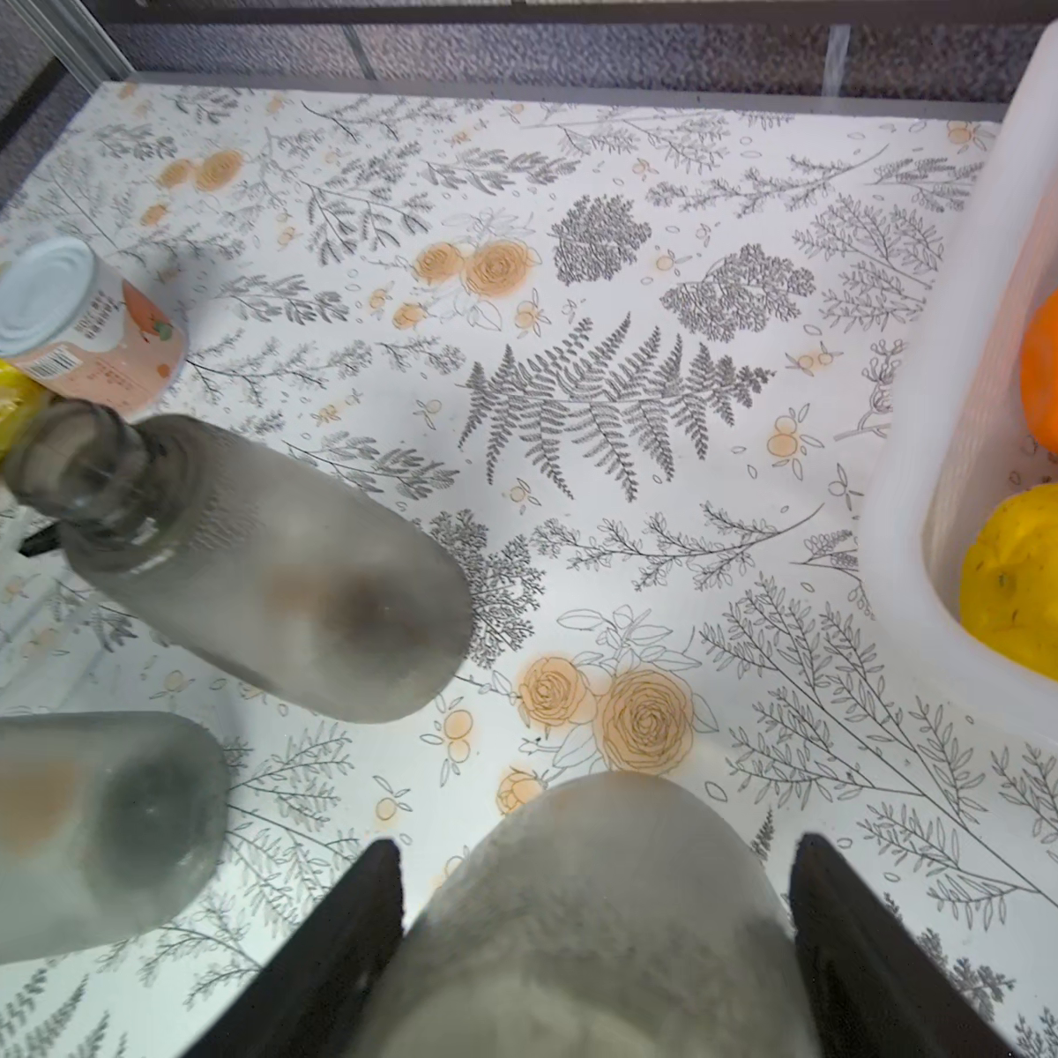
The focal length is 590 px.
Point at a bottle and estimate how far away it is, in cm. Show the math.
Pixel: (274, 570)
Endpoints: (17, 443), (458, 664)
Size in the image = √((458 − 17)² + (664 − 443)²) = 493 px
Physical size ≈ 15.4 cm
Distance = focal length × physical size ÷ size in the image = 590 × 15.4 ÷ 493 = 18.4 cm
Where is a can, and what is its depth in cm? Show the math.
Pixel: (63, 321)
Endpoints: (42, 383), (123, 278)
Size in the image = √((123 − 42)² + (383 − 278)²) = 133 px
Physical size ≈ 6.9 cm
Distance = focal length × physical size ÷ size in the image = 590 × 6.9 ÷ 133 = 30.6 cm
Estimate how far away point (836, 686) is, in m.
0.228
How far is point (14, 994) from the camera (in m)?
0.248
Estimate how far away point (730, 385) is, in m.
0.284
